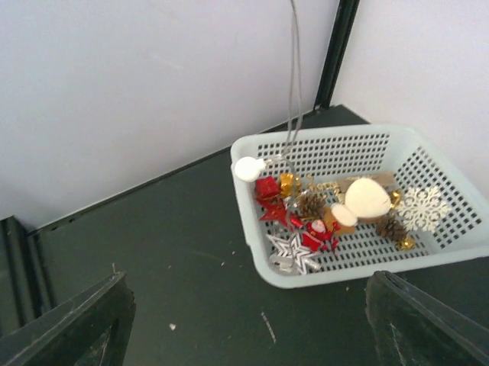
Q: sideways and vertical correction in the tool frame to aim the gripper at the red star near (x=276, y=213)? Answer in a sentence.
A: Go 1.9 in right and 7.5 in down.
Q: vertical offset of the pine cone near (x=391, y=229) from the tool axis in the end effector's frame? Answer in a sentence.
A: It's 7.9 in down.
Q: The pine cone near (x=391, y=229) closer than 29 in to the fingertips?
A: Yep.
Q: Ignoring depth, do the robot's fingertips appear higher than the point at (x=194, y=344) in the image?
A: Yep.
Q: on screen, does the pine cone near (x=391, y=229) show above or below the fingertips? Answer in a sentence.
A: The pine cone near (x=391, y=229) appears above the fingertips in the shot.
